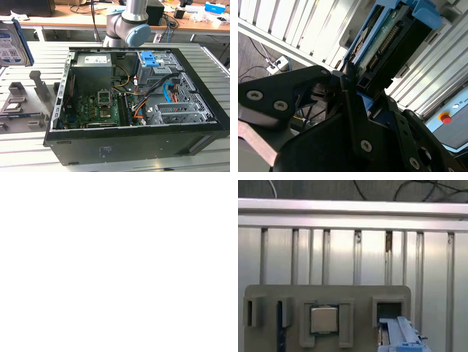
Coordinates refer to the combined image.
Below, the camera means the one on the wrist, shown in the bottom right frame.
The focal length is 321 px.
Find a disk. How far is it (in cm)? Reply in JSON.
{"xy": [400, 343], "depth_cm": 15.1}
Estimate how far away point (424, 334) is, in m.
0.403
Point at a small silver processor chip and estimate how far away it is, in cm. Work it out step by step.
Position in the image: (323, 319)
Edges: (324, 305), (324, 333)
Size in the image = 333 - 305 = 28 px
Real size ≈ 3.4 cm
Depth = focal length * real size / size in the image = 321 * 3.4 / 28 = 39.0 cm
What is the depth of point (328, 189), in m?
1.264
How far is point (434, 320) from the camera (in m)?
0.409
